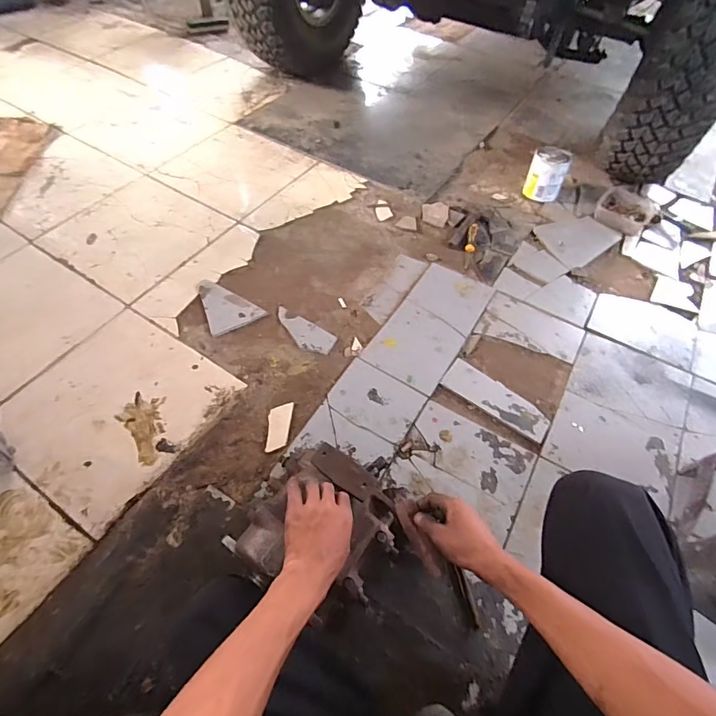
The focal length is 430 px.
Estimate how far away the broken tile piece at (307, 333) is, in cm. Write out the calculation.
Edge pixels: (277, 312), (335, 344)
True size ≈ 16.2 cm
Apparent size = √((335 - 277)² + (344 - 312)²) = 66 px
Depth = focal length · true size / apparent size = 430 · 16.2 / 66 = 105.5 cm
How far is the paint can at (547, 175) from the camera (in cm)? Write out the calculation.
Edge pixels: (555, 147), (536, 202)
True size ≈ 18.8 cm
Apparent size = √((555 - 536)² + (202 - 147)²) = 58 px
Depth = focal length · true size / apparent size = 430 · 18.8 / 58 = 139.4 cm
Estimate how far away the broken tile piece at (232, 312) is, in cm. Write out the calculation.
Edge pixels: (209, 330), (266, 312)
True size ≈ 15.3 cm
Apparent size = √((266 - 209)² + (330 - 312)²) = 60 px
Depth = focal length · true size / apparent size = 430 · 15.3 / 60 = 109.7 cm
